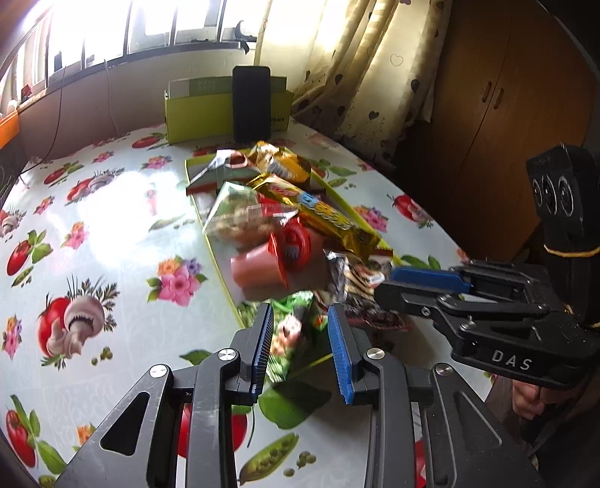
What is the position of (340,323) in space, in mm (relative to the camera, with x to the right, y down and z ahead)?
(19, 33, 102)

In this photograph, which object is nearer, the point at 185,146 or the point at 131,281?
the point at 131,281

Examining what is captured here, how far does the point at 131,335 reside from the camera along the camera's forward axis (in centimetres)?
14.4

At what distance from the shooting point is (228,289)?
164mm

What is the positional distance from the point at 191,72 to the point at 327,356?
74.2cm

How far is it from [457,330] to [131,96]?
794mm

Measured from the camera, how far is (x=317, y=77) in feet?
1.942

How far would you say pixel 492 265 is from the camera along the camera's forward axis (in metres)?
0.133

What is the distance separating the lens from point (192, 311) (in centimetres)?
17.3

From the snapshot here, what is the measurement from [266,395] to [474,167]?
0.985 meters

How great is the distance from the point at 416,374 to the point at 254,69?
1.623 ft

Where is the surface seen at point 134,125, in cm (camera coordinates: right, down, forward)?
(-48.3, -37.2, 47.6)

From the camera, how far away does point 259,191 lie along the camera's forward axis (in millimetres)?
204

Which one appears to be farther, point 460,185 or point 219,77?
point 460,185

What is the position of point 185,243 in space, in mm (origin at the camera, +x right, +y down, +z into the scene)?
(-117, -9, 218)

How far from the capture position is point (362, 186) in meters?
0.357

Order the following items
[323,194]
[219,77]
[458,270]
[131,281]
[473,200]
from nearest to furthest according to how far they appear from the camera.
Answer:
[458,270], [131,281], [323,194], [219,77], [473,200]

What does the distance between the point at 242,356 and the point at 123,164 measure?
1.390 feet

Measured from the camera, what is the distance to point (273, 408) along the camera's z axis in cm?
13.5

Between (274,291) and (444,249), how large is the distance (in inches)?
10.29

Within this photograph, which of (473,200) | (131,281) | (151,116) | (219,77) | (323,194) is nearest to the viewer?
(131,281)

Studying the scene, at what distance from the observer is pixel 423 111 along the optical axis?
29.22 inches
